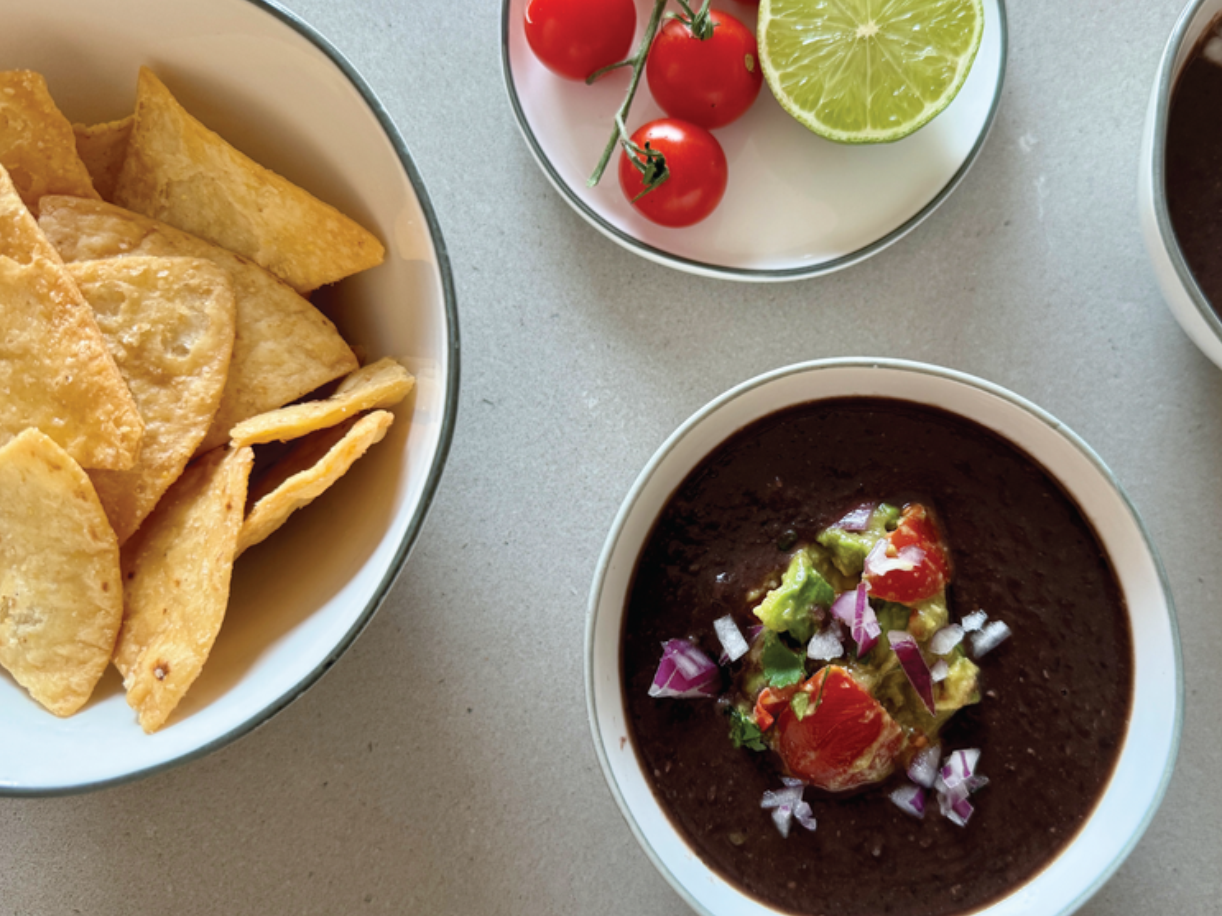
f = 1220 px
Can you tell how far the cherry tomato at pixel (x=839, y=734) is from the camera?
24.6 cm

Can you tell how far the spot at (x=185, y=356) is from the camera?
23.6 cm

Can you tell how far the tortilla chip at pixel (x=263, y=308) is from the camera?
24.1 cm

Can you tell how far the cherry tomato on the vine at pixel (x=704, y=69) is from the camera?
27.5 cm

Can you tell how far the white ceramic bowl at pixel (x=1130, y=763) is from the camera?
25.9 cm

Can you tell how far the lime half is from the camera?
27.5 cm

is the spot at (x=1173, y=402) further away than 70 cm from cam
nope

depth of the spot at (x=648, y=615)
26.3 cm

